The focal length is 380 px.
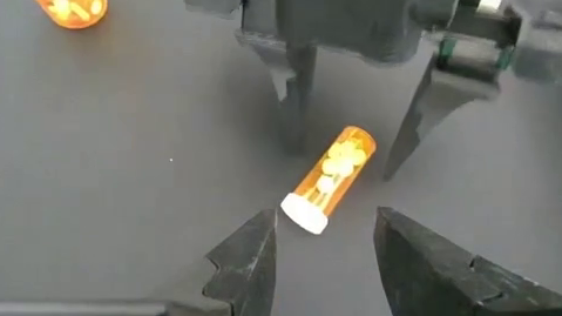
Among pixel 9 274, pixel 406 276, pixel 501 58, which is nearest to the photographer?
pixel 406 276

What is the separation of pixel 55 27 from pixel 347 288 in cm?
24.6

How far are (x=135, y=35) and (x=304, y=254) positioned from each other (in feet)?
0.583

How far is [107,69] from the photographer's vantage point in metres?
0.243

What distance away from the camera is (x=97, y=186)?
0.218 meters

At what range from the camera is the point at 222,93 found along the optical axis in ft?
0.795

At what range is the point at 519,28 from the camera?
14.6 cm

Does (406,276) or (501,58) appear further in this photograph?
(501,58)

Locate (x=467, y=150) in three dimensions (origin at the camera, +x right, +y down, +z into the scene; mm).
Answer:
(120, -5, 240)

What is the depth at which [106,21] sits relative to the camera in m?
0.254

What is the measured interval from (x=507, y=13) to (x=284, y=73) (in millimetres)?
103

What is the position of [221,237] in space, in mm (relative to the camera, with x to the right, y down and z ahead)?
(-33, 45, 213)

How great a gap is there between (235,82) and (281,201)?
8.3 centimetres

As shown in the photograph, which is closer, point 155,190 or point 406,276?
point 406,276

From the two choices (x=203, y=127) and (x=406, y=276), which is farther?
(x=203, y=127)

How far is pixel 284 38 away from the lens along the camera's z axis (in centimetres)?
13.4

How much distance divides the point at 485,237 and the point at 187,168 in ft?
0.595

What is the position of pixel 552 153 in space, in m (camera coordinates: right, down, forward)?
(0.178, -0.003, 0.244)

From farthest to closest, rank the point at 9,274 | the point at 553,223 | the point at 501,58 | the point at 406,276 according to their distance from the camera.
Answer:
the point at 553,223
the point at 9,274
the point at 501,58
the point at 406,276

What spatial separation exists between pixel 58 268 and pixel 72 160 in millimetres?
60

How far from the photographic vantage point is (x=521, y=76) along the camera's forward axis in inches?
5.87

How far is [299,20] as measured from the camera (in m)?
0.124

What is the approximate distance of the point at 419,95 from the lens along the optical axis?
17.7 centimetres
